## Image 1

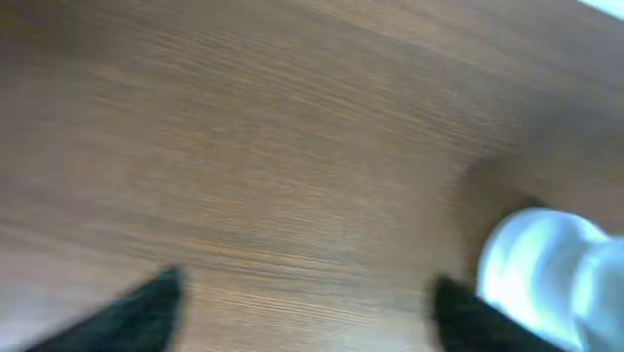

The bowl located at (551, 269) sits 282 mm from the gripper's fingertips.
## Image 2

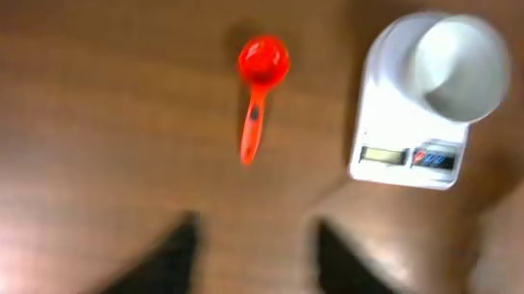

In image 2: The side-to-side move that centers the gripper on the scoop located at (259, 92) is 4 mm to the left.
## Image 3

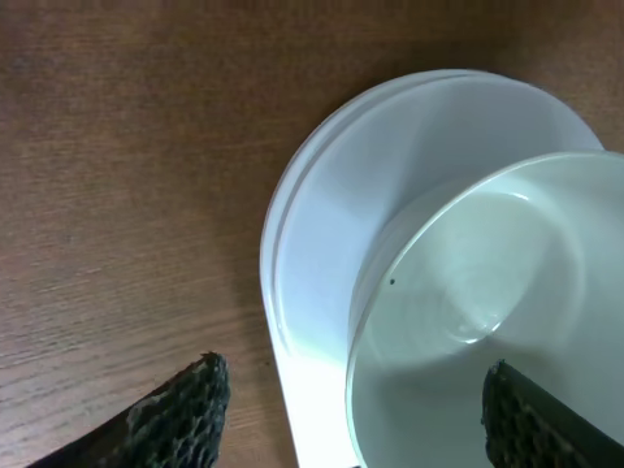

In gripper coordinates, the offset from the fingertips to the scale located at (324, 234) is 12 mm to the left, 10 mm up and 56 mm forward.
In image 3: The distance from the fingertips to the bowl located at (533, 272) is 96 mm.
